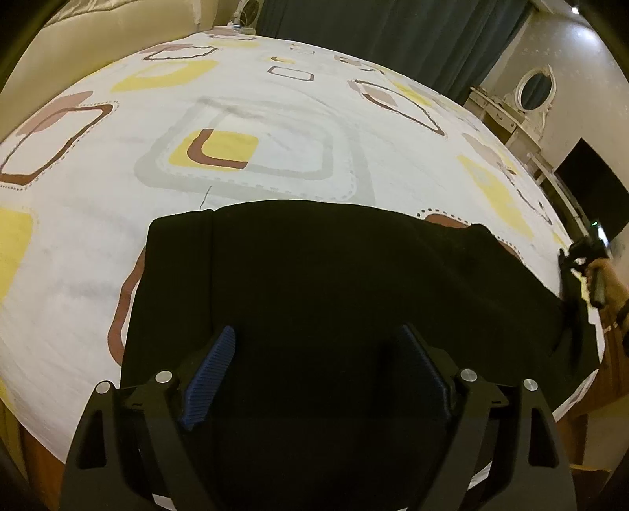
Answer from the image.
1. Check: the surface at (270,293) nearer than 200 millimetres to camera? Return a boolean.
True
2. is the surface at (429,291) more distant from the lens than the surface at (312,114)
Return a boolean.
False
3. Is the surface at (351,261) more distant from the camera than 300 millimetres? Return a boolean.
False
